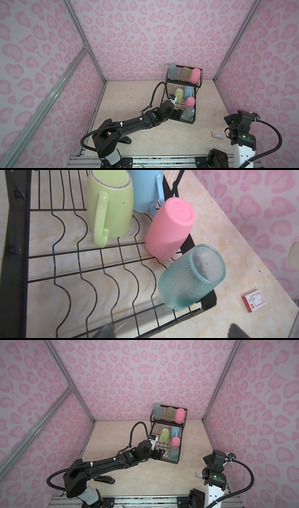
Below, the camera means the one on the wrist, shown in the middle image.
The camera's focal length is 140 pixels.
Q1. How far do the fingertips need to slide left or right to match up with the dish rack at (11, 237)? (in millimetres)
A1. Left by 204 millimetres.

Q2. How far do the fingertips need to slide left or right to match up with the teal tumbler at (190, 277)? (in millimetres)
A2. Right by 28 millimetres.

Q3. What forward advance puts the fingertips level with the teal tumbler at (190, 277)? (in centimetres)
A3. 8.9 centimetres.

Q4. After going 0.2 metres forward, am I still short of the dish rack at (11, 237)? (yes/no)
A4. No.

